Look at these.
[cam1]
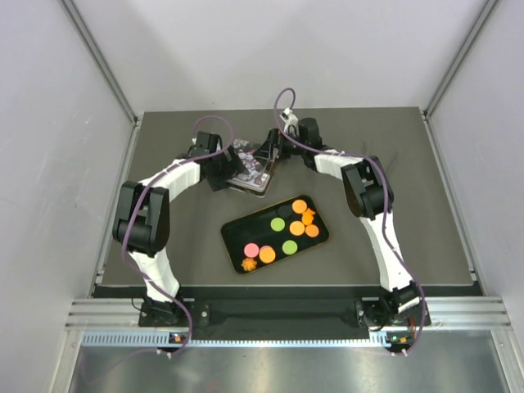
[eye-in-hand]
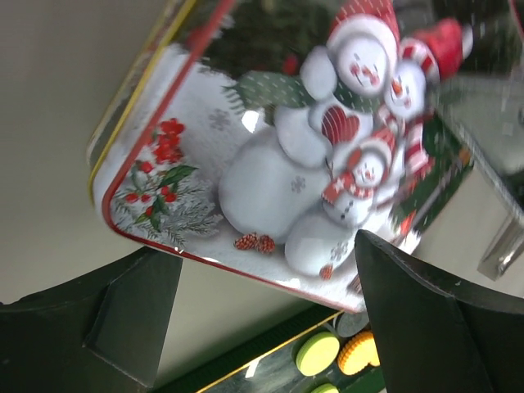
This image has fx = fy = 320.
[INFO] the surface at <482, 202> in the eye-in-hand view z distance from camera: 36 cm
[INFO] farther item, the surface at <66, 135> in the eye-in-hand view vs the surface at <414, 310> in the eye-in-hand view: the surface at <66, 135> in the eye-in-hand view
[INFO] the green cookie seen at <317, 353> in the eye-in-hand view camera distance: 28 cm
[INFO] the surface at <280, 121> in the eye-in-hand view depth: 11 cm
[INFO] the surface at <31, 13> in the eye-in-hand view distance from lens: 11 cm
